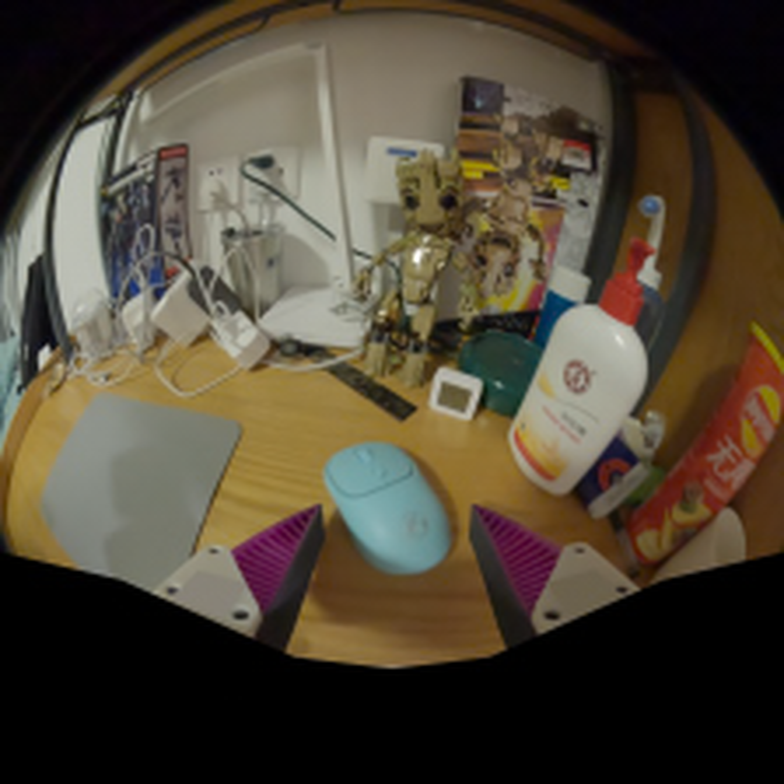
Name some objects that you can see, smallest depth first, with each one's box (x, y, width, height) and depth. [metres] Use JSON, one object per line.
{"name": "white lotion pump bottle", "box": [508, 238, 146, 259], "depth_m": 0.162}
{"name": "blue computer mouse", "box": [326, 441, 126, 133], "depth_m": 0.181}
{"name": "small white digital thermometer", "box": [430, 368, 53, 52], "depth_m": 0.275}
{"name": "blue bottle", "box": [532, 266, 60, 80], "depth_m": 0.286}
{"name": "dark green bowl", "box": [458, 332, 84, 84], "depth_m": 0.300}
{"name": "white power adapter", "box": [214, 312, 56, 56], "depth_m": 0.301}
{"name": "black ruler", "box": [326, 364, 90, 56], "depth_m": 0.307}
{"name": "white power adapter", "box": [150, 273, 60, 73], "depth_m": 0.307}

